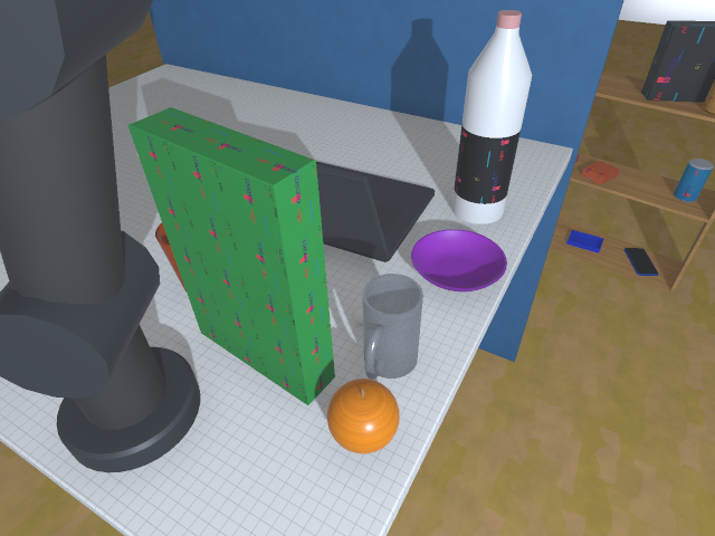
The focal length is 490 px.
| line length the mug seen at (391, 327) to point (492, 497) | 846 millimetres |
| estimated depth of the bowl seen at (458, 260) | 739 millimetres |
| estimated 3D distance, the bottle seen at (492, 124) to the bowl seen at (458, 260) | 203 millimetres |
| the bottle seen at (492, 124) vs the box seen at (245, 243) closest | the box |
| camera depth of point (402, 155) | 997 millimetres |
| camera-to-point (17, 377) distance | 419 millimetres |
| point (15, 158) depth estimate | 295 millimetres |
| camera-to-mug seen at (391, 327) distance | 525 millimetres |
